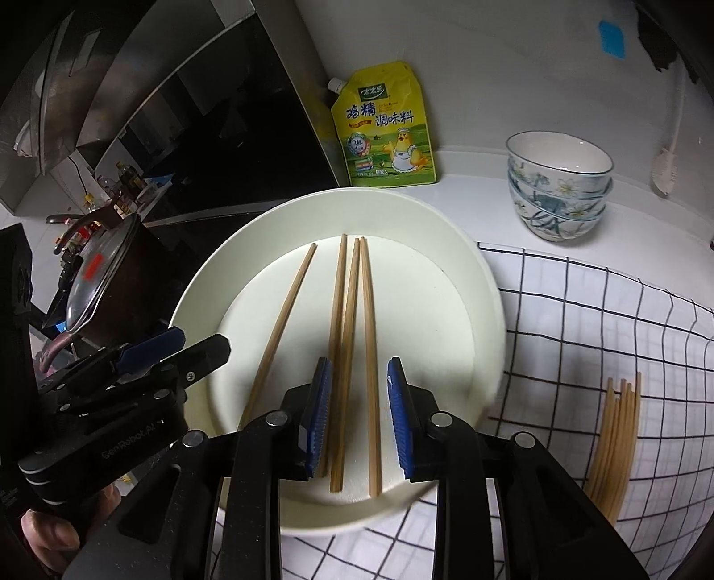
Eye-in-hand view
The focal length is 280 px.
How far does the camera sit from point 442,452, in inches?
The depth is 2.7in.
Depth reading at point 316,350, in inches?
It's about 9.2in away.
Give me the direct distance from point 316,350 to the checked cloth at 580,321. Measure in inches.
It's about 9.8in.
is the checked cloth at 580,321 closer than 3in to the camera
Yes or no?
no
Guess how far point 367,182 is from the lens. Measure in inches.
Depth: 14.7in.
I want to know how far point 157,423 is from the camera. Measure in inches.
Approximately 3.0in.
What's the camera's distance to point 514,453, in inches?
Point 514,453 sits about 2.4in away.
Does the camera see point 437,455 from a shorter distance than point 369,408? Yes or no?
yes
